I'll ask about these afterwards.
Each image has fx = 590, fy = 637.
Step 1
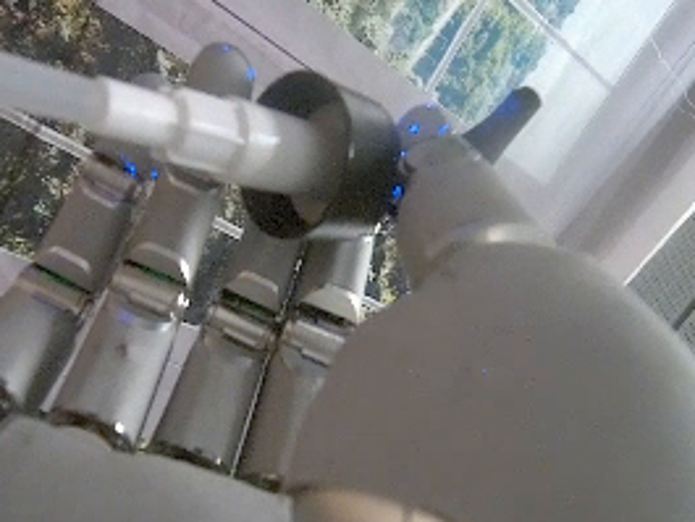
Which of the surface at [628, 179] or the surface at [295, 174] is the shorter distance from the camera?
The surface at [295, 174] sits closer.

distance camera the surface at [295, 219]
Maybe 128 millimeters.

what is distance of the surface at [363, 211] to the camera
It's about 127 millimeters away.

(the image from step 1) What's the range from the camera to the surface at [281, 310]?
About 133 millimeters.

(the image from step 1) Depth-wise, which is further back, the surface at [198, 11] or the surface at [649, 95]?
My answer is the surface at [649, 95].

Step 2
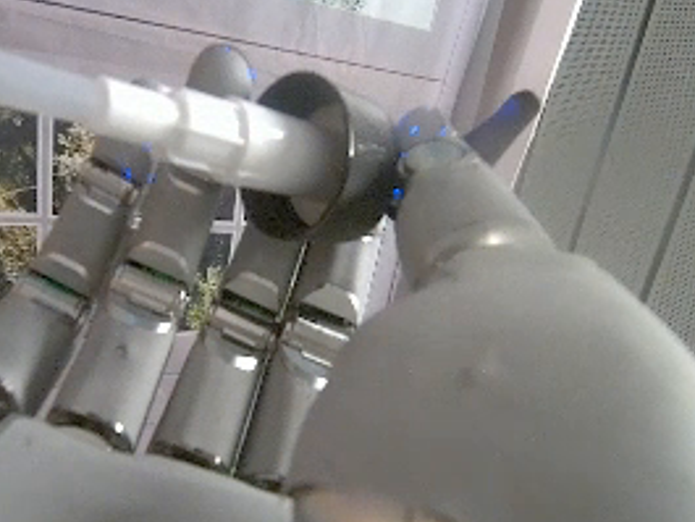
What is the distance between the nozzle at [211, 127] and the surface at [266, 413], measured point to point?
approx 54 millimeters

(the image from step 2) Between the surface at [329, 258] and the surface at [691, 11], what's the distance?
Around 1431 millimeters.

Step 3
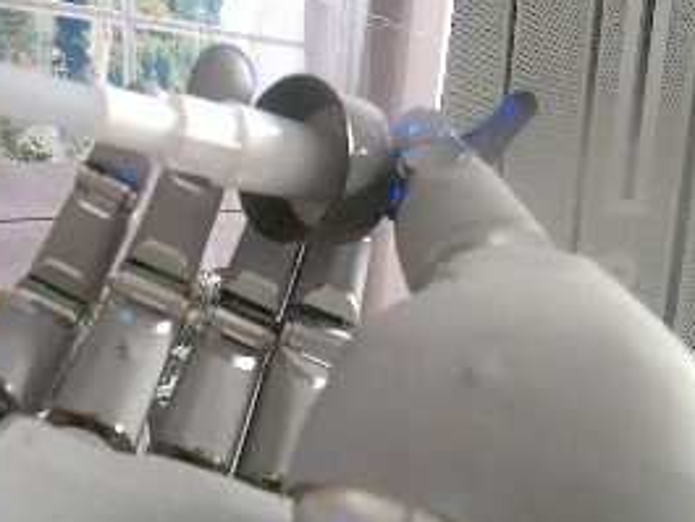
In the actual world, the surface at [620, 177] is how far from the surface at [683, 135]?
About 121 millimeters.

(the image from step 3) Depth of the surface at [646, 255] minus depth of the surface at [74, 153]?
About 745 millimeters.

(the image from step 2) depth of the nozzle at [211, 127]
107 millimeters from the camera.

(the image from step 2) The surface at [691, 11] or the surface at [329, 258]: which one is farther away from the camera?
That would be the surface at [691, 11].

